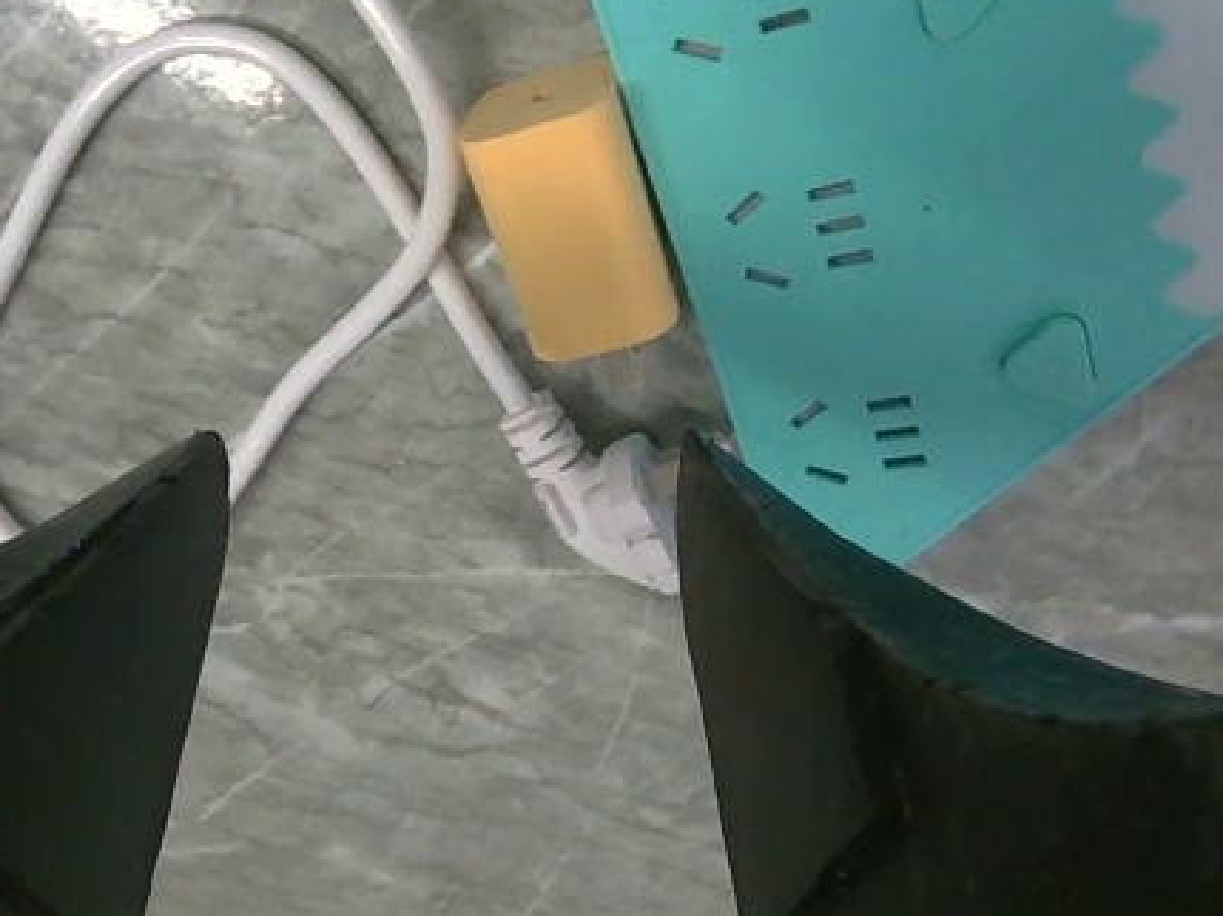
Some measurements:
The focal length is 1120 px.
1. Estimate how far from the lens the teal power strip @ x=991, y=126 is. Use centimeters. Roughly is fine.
~17 centimeters.
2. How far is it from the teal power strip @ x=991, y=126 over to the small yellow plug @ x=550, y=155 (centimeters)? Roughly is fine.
~7 centimeters.
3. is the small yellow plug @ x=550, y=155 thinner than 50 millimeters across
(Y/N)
Y.
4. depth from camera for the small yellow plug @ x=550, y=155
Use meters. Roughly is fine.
~0.18 meters.
